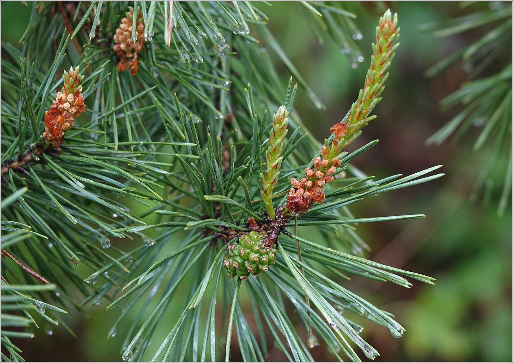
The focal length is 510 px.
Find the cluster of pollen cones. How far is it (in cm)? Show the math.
Pixel: (64, 109)
Opposite edges: (52, 144), (77, 67)
Size in the image = sqrt((77 - 52)^2 + (144 - 67)^2) = 81 px
Real size ≈ 2.4 cm
Distance = focal length * real size / size in the image = 510 * 2.4 / 81 = 15.1 cm
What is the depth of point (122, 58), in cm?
17.9
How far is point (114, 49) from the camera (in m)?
0.177
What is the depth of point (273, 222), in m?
0.152
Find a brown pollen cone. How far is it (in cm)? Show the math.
Pixel: (314, 178)
Opposite edges: (293, 215), (345, 124)
Size in the image = sqrt((345 - 293)^2 + (215 - 124)^2) = 105 px
Real size ≈ 2.9 cm
Distance = focal length * real size / size in the image = 510 * 2.9 / 105 = 14.1 cm
